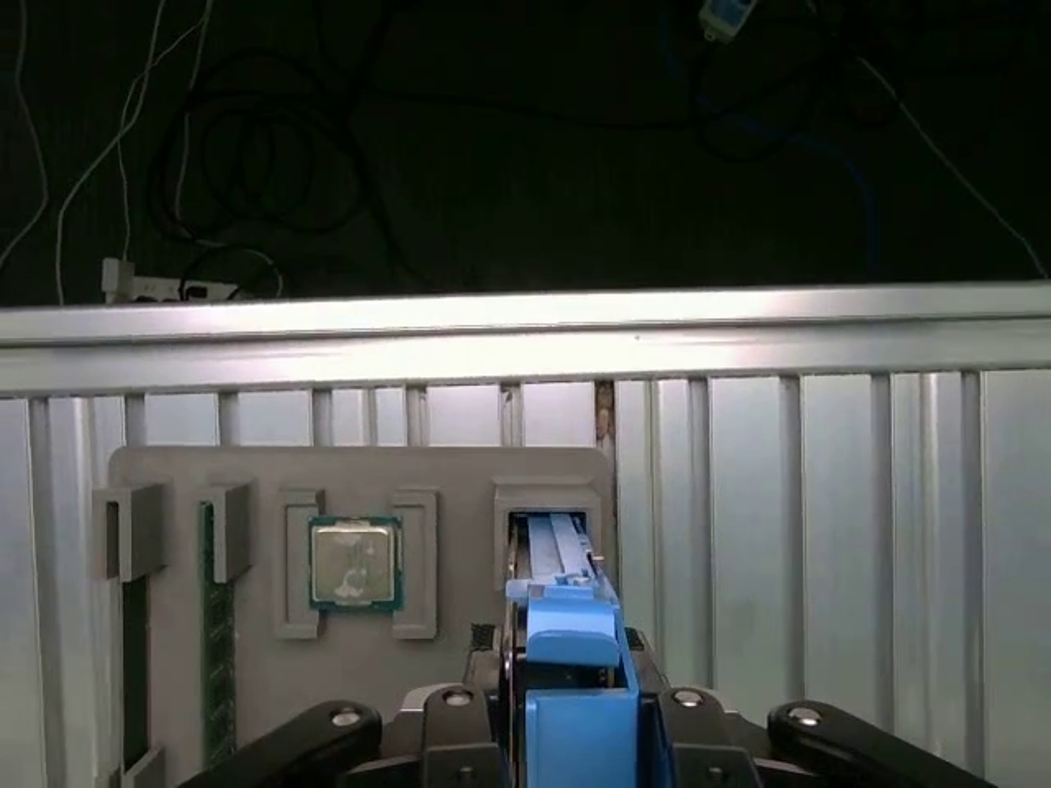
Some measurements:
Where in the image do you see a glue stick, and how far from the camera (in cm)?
No glue stick in this image

Locate a green memory stick with one point.
(206, 632)

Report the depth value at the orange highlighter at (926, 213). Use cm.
No orange highlighter in view

How broad is the square silver processor chip (cm)?
Approximately 3.6 cm

